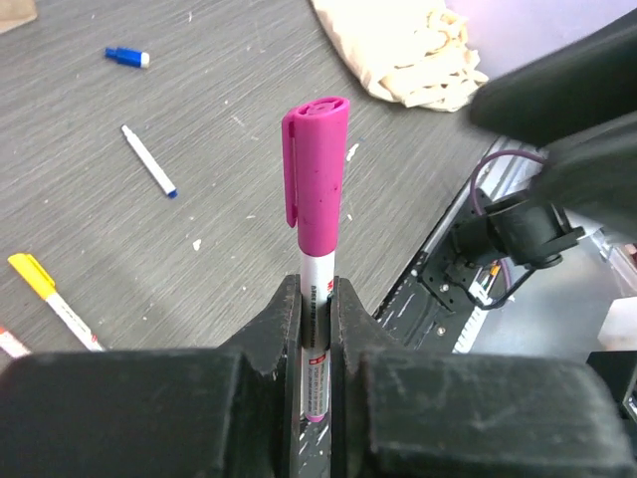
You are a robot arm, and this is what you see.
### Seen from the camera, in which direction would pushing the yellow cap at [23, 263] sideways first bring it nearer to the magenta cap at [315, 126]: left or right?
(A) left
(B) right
(B)

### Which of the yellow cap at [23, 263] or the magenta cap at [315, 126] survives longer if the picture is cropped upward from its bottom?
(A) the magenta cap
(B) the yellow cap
(A)

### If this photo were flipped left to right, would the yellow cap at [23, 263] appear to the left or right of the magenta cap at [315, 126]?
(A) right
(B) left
(A)

